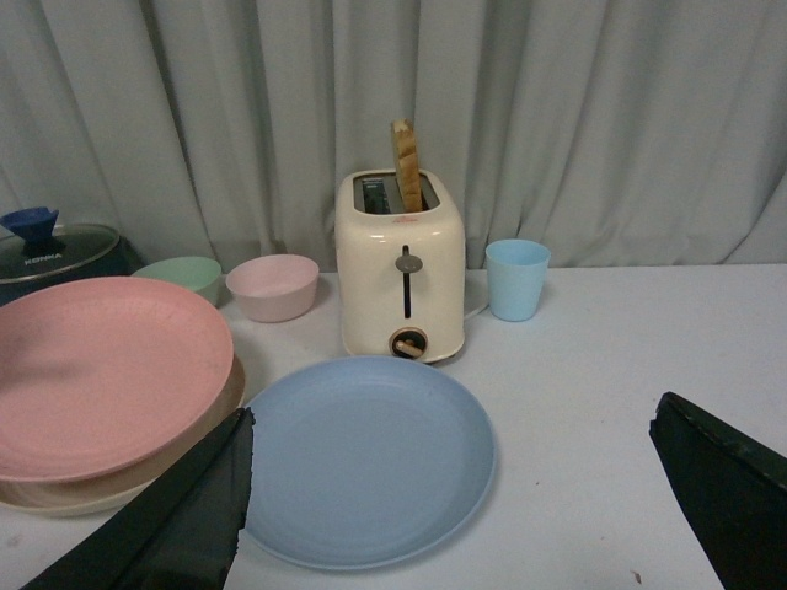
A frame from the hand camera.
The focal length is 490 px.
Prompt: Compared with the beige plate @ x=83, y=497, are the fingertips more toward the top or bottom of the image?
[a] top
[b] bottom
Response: a

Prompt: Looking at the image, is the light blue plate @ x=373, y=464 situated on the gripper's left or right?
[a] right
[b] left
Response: b

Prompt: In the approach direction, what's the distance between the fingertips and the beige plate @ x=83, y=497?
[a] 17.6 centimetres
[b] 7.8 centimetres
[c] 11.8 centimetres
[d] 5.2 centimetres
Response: a

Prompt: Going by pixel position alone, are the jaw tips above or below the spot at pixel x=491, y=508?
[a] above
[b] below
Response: a

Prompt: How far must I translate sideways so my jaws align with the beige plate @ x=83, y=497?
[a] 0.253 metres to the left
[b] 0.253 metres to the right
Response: a

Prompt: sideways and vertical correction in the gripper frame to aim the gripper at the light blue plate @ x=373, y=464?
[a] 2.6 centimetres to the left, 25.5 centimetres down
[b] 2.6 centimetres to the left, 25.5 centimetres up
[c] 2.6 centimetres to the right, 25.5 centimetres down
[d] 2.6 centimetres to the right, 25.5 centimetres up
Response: a

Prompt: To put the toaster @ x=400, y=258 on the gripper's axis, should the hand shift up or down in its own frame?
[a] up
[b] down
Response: b

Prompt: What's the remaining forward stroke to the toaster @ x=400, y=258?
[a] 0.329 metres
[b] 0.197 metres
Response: a

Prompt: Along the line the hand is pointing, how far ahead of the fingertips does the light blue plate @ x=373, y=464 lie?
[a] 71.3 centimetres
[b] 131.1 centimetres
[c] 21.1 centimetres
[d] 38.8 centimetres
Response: c

